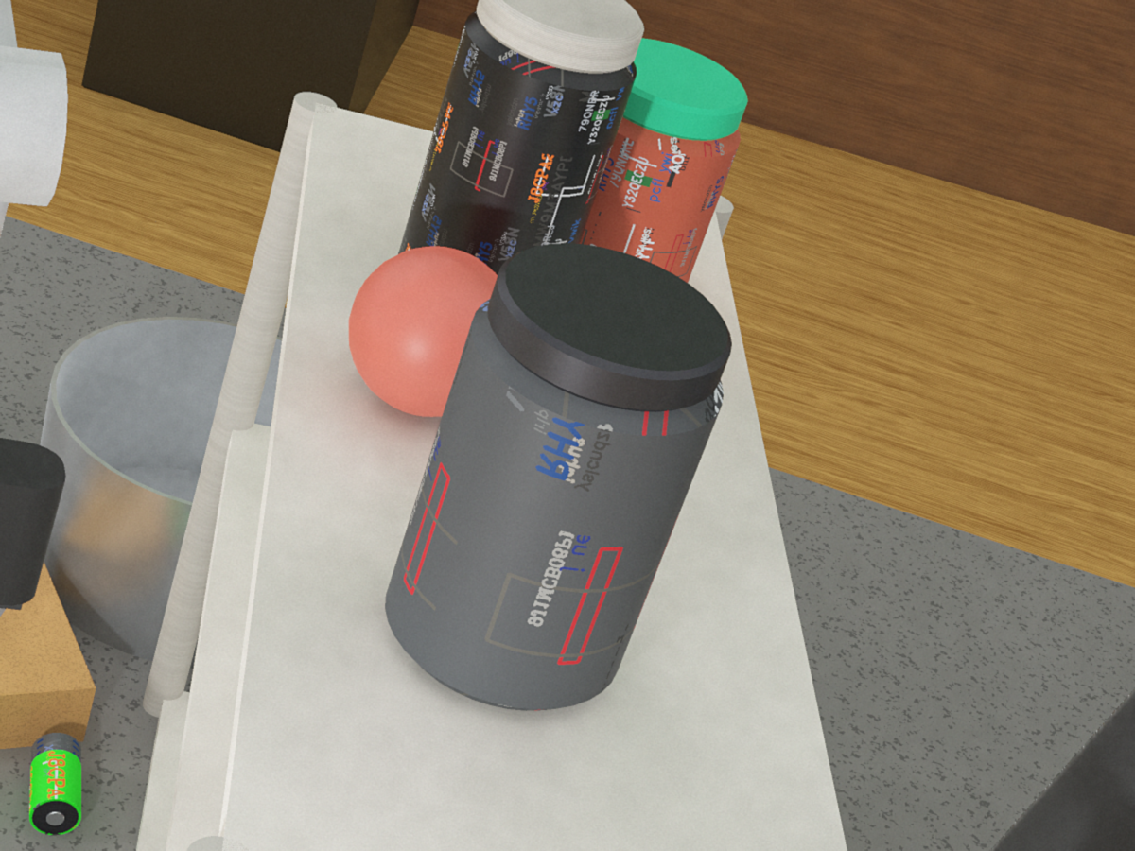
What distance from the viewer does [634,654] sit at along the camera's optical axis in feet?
2.56

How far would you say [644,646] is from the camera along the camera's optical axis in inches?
30.95

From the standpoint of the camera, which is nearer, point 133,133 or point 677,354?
point 677,354

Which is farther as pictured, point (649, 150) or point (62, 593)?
point (62, 593)

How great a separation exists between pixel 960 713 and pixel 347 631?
819 millimetres

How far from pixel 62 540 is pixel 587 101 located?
0.55 meters

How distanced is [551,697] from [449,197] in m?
0.24

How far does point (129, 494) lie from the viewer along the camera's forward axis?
123.9 cm

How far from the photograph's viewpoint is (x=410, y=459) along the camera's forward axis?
2.759ft

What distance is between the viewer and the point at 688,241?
3.195ft

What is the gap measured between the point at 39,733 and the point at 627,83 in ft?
1.76

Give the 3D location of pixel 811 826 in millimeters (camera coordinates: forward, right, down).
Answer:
(731, 79, 130)

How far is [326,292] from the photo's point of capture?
92.5cm

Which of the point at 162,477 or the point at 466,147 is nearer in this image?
the point at 466,147

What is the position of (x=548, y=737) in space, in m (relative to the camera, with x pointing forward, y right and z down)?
(0.730, -0.006, 0.101)

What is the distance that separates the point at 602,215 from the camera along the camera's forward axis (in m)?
0.96

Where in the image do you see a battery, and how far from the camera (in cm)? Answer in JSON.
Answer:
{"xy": [55, 784], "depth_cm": 115.4}

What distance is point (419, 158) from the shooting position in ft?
3.45
